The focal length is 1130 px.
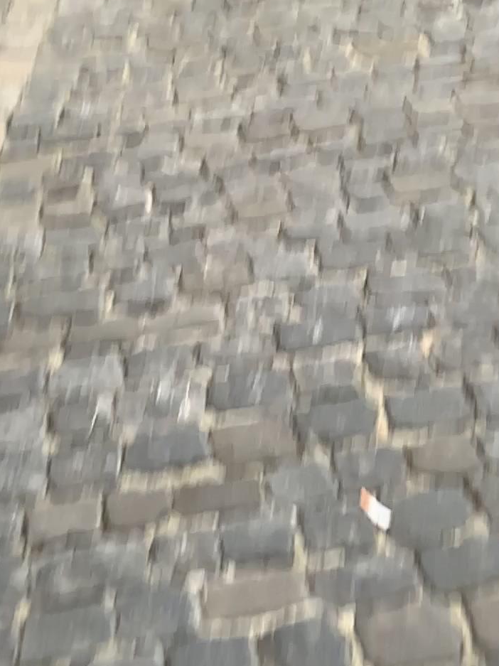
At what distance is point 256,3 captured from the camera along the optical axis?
12.3 feet

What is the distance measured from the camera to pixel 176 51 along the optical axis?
11.4 feet

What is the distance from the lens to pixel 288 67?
333cm

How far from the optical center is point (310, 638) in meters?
1.73

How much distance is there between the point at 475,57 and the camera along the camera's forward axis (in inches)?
128
